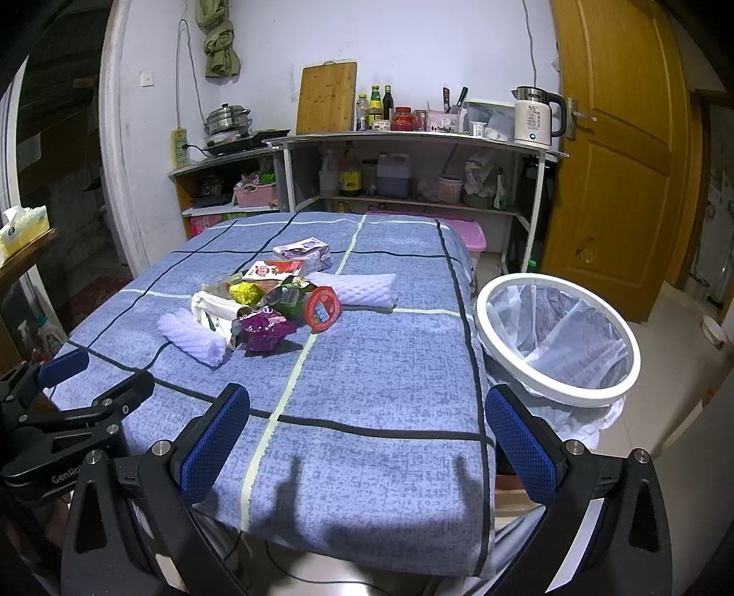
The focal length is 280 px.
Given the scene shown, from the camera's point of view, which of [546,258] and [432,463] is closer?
[432,463]

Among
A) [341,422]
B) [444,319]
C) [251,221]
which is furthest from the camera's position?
[251,221]

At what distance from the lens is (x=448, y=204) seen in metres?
1.204

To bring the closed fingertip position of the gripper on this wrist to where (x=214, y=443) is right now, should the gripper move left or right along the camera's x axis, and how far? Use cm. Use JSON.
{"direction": "left", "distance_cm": 4.9}

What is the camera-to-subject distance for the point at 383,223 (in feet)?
1.867

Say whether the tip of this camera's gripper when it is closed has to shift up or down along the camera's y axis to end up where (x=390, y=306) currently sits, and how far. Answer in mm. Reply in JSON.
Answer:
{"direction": "up", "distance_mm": 39}

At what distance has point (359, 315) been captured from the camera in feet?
1.025

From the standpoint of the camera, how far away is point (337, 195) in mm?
1355

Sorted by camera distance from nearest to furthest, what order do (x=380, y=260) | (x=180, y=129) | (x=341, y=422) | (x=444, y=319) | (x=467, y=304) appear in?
(x=341, y=422), (x=444, y=319), (x=467, y=304), (x=380, y=260), (x=180, y=129)

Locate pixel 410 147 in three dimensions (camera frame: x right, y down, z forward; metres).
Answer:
(0.228, -0.811, 1.249)

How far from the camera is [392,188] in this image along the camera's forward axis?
50.09 inches

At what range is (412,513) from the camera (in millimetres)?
140

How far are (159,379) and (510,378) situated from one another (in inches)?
14.02

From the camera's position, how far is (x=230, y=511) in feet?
0.443

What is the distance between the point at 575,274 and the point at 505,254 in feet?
1.425

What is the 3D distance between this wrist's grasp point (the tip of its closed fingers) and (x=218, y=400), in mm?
68

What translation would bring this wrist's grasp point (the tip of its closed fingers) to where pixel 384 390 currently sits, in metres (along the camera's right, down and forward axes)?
(0.015, 0.031, 0.097)

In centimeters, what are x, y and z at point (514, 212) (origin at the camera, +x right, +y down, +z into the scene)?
(69.5, -44.9, 113.4)

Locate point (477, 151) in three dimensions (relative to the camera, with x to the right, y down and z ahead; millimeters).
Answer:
(485, -679, 1011)

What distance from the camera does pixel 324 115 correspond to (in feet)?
3.961

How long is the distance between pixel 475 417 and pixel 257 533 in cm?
18.0

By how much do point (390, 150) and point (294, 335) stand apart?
1.284 meters

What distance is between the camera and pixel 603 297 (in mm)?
1050

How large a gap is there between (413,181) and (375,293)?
1.190m

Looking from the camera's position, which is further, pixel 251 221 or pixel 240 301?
pixel 251 221

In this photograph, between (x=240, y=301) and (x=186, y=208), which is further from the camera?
(x=186, y=208)

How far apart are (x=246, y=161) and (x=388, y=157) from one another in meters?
0.721
